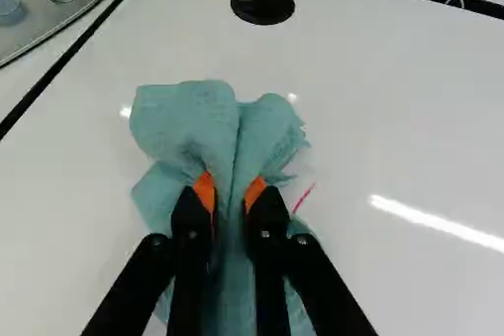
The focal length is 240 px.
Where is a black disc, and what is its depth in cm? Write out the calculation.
Position in the image: (256, 3)
Opposite edges: (231, 4), (294, 4)
Size in pixels = 294 − 231 = 63 px
Physical size ≈ 8.4 cm
Distance = focal length × physical size ÷ size in pixels = 240 × 8.4 ÷ 63 = 32.0 cm
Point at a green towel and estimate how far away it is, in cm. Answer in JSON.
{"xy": [237, 149], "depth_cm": 16.0}
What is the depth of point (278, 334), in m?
0.08
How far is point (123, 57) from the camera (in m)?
0.27
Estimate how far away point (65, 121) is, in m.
0.24
